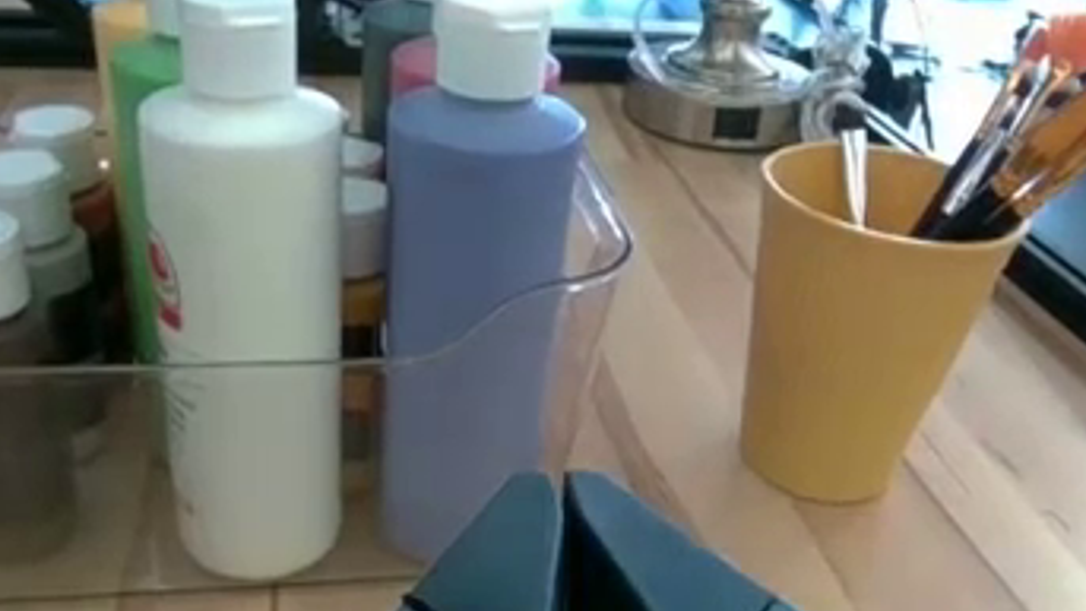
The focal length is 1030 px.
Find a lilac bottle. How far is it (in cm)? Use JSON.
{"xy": [482, 137], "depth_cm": 24.2}
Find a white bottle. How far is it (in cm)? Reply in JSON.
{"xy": [239, 131], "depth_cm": 22.9}
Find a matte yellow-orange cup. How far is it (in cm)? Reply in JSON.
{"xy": [872, 296], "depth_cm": 30.2}
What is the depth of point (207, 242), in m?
0.240
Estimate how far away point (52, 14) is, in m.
0.692
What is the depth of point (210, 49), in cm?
22.6
